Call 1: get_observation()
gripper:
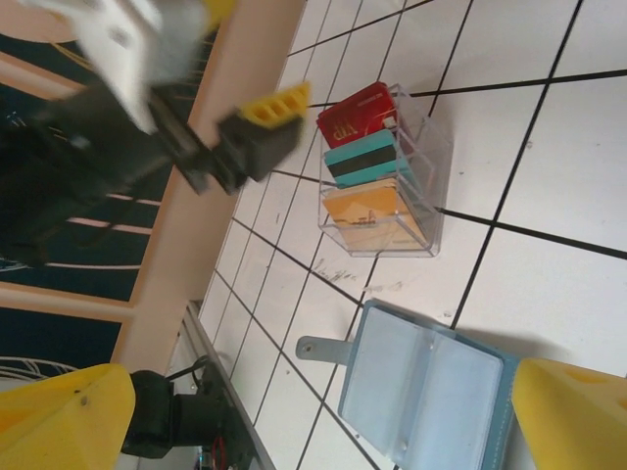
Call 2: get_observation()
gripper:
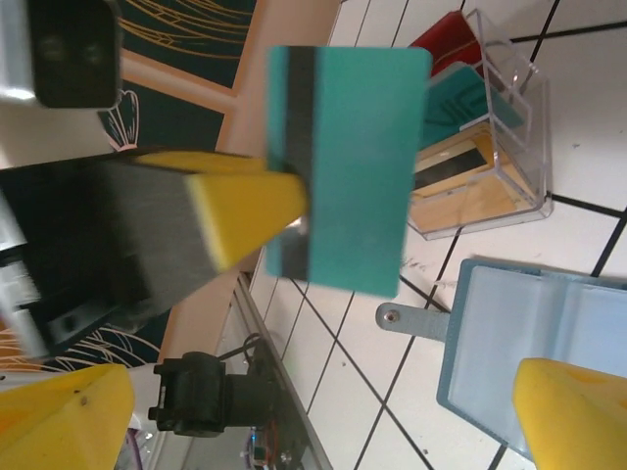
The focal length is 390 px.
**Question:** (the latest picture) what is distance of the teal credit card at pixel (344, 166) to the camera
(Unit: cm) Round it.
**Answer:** about 13 cm

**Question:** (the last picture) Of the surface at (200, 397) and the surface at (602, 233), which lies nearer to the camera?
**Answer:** the surface at (602, 233)

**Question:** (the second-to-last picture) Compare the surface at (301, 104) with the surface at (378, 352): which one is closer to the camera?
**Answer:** the surface at (301, 104)

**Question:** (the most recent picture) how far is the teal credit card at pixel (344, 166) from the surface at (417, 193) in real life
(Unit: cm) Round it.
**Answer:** about 17 cm

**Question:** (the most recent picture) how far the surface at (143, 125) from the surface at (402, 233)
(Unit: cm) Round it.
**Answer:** about 60 cm

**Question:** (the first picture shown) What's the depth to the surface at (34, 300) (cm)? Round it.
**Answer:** about 65 cm

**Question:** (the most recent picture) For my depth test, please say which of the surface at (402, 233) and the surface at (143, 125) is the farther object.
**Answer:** the surface at (143, 125)

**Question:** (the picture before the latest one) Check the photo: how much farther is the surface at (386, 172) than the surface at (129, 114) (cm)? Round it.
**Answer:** about 9 cm

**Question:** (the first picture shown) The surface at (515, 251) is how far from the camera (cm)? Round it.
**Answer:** about 24 cm

